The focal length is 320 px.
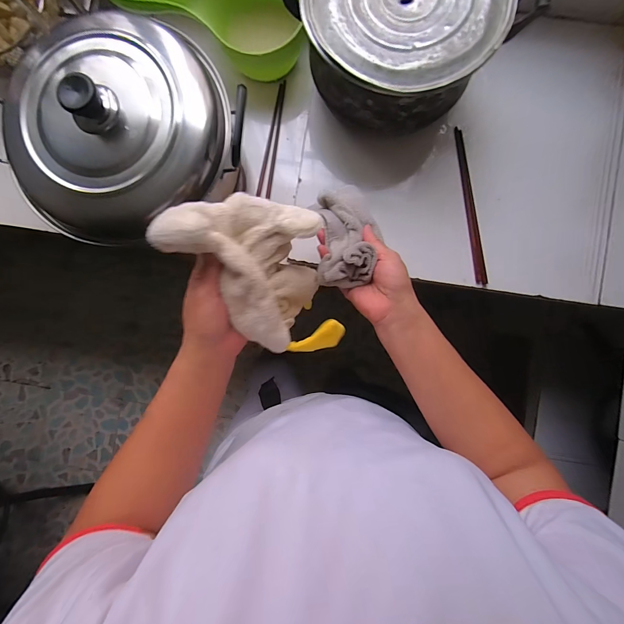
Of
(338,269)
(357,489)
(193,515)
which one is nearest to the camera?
(193,515)

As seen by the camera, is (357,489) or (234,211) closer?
(357,489)

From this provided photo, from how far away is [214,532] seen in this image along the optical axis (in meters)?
0.186

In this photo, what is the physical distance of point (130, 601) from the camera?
15.2 centimetres

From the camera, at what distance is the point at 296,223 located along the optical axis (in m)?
0.305

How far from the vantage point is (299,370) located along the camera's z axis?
52.24 inches

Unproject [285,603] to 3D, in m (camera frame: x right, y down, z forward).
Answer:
(-0.013, 0.140, 0.155)

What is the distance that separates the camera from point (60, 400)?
1.364 m

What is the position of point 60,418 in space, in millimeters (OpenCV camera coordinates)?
(-1045, 444, 1368)

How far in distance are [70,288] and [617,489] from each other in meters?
1.952

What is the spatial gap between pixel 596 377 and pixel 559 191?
0.488m

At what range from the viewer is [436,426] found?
348 mm

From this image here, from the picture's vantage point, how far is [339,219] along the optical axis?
14.86 inches

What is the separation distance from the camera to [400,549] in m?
0.186

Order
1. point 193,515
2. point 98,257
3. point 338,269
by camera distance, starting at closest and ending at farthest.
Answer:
point 193,515, point 338,269, point 98,257

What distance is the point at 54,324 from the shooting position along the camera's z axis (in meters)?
1.489

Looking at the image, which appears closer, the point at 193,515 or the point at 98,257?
the point at 193,515

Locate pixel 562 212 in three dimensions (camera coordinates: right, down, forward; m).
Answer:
(0.443, -0.176, 0.565)

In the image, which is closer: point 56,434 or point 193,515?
point 193,515

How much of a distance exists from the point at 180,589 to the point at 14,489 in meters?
1.753

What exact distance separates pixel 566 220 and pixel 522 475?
47.6cm

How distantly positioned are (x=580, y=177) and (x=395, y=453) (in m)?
0.577

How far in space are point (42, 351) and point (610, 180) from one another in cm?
188.6
